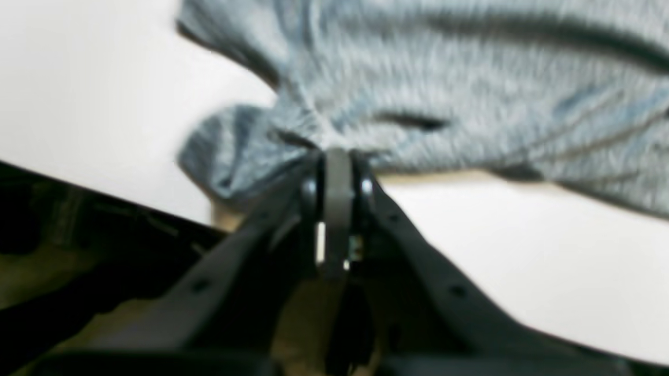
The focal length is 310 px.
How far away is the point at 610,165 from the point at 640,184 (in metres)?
0.02

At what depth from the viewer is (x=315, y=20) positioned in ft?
0.47

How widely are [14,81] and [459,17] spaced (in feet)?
0.70

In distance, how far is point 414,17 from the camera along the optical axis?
0.15m

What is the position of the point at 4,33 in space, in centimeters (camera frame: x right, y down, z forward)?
(-15.6, -7.3, 14.2)

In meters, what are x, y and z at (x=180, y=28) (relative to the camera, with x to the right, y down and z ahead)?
(-0.073, -0.076, 0.146)

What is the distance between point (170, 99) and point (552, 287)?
213mm

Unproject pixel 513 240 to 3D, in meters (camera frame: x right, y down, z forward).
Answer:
(0.091, 0.027, 0.161)

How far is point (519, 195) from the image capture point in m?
0.16

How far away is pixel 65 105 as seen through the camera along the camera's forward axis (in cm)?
14.6

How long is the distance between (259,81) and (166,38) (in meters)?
0.05

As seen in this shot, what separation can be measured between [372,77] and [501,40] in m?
0.07

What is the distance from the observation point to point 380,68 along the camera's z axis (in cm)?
14.9

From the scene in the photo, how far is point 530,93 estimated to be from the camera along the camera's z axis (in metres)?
0.15

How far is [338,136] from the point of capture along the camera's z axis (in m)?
0.15

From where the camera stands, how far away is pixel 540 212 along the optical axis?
0.16 m

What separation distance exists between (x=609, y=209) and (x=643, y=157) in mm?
29

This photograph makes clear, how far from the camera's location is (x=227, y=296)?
60 millimetres
